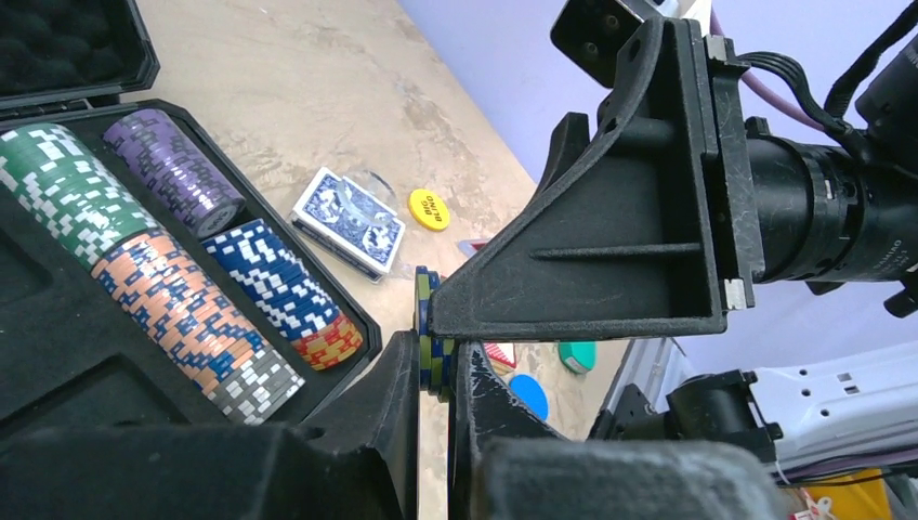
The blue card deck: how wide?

89 mm

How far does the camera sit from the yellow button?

490 mm

